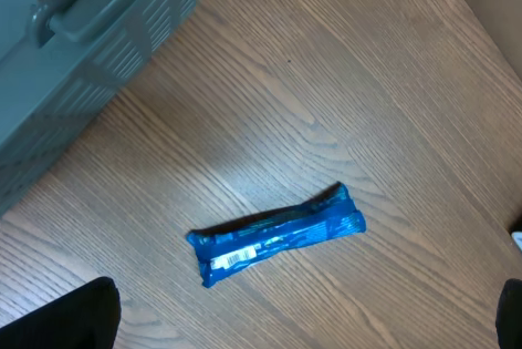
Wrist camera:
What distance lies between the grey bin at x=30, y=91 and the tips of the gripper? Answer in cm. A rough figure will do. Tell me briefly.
Around 16cm, I'd say.
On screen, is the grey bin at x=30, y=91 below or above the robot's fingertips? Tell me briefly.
In the picture, the grey bin at x=30, y=91 is above the robot's fingertips.
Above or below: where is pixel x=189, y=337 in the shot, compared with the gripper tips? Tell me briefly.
Pixel x=189, y=337 appears below the gripper tips in the shot.
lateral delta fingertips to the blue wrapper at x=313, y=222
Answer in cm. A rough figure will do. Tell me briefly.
For the blue wrapper: 1cm to the right.
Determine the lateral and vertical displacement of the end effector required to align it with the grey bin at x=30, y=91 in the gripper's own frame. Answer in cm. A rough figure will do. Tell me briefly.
Go 12cm to the left and 3cm up.
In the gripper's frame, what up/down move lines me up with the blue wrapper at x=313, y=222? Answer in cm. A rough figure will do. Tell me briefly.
It's 15cm down in the gripper's frame.
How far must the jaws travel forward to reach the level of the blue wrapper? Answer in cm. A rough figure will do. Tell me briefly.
Close to 26cm.
